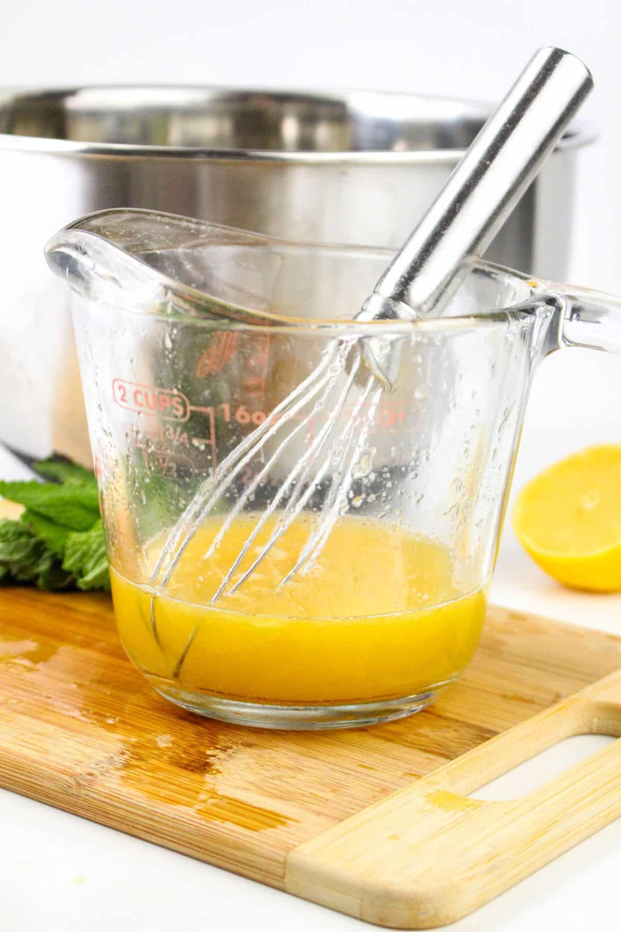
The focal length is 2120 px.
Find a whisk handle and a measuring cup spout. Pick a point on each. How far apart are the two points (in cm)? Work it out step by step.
Whisk handle: pixel (484, 186), depth ≈ 56.4 cm
Measuring cup spout: pixel (103, 267), depth ≈ 53.2 cm
Difference across the image ≈ 10.1 cm
Depth difference = 56.4 - 53.2 = 3.2 cm
Distance = √(difference across the image² + depth difference²) = √(10.1² + 3.2²) = 10.6 cm
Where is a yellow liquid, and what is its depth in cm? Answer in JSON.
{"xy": [304, 621], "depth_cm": 53.4}
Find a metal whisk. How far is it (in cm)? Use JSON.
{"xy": [389, 299], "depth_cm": 55.9}
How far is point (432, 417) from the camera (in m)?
0.538
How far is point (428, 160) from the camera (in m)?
0.672
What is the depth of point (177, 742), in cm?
54.7
